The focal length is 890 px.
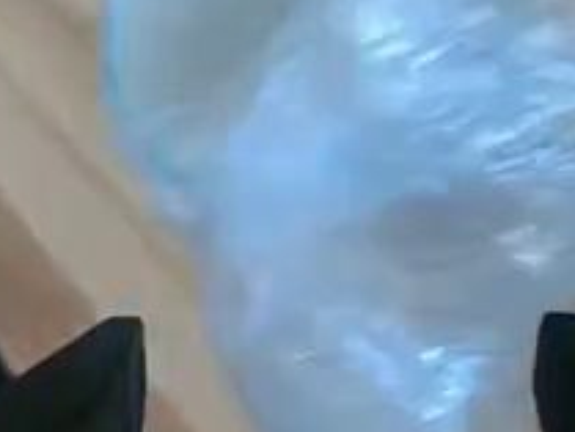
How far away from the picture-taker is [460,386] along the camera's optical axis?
272 millimetres

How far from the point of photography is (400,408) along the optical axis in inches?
10.98

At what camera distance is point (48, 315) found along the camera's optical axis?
37.9 centimetres

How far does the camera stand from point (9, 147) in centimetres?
40.6

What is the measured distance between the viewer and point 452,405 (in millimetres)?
273

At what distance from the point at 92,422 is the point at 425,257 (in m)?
0.207

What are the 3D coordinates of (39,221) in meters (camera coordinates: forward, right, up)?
(0.389, -0.108, -0.002)

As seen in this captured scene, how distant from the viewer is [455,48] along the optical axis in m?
0.274

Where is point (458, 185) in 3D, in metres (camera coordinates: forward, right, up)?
(0.272, 0.051, 0.009)

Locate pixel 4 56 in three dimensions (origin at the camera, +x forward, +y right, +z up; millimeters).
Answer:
(414, -132, 75)

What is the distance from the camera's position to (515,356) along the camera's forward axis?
0.266 m

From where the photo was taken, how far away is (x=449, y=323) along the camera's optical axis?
0.900ft

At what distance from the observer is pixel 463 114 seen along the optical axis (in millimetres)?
272
